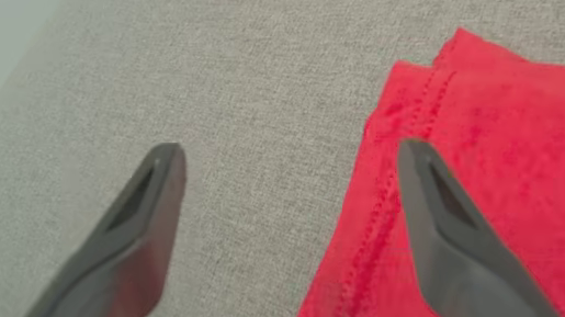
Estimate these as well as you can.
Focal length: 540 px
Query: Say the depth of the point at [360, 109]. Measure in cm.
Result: 22.6 centimetres or so.
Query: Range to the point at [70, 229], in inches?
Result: Roughly 12.2 inches.
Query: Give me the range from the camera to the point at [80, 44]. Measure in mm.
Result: I'd estimate 415 millimetres.
